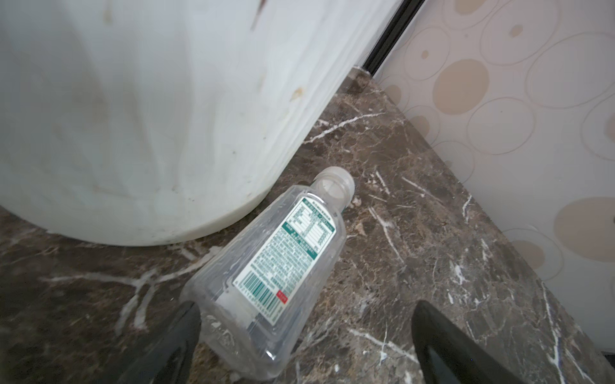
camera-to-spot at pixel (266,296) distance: 4.0 inches
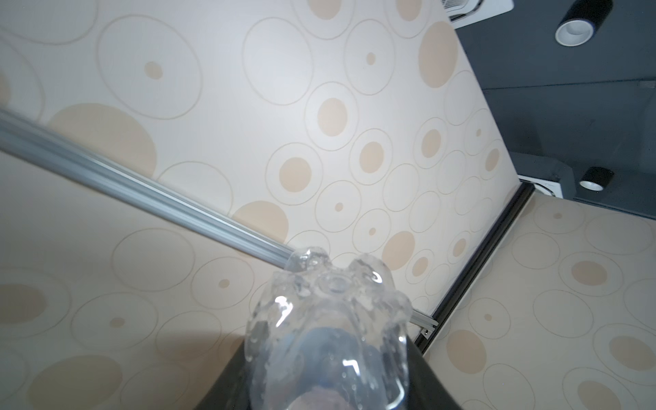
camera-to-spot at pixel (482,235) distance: 28.7 inches
